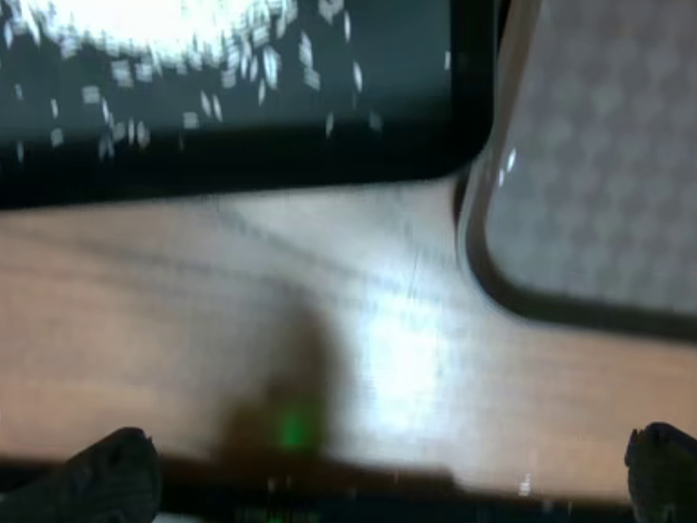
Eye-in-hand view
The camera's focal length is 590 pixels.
Q: in the tool frame, how should the end effector translate to align with the black tray seen at (410, 133)?
Approximately 0.9 centimetres right and 0.8 centimetres up.
how much further does the gripper need to advance to be level with the black tray seen at (410, 133)
That'd be 17.0 centimetres.
